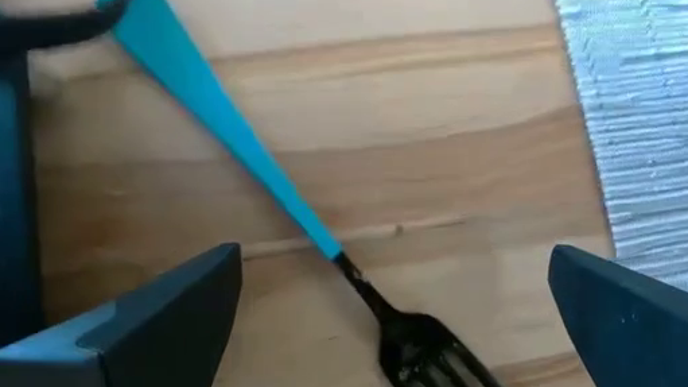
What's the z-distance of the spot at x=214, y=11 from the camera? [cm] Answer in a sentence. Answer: The depth is 13.2 cm.
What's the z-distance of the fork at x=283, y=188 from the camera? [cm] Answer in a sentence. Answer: The depth is 12.6 cm.
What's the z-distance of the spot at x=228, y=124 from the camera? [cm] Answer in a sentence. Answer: The depth is 12.8 cm.
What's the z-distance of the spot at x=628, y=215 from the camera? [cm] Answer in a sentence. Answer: The depth is 13.2 cm.
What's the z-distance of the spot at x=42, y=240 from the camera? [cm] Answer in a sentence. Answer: The depth is 12.3 cm.
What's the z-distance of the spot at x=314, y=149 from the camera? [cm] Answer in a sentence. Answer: The depth is 13.0 cm.
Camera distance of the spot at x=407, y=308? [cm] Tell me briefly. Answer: Close to 12.7 cm.
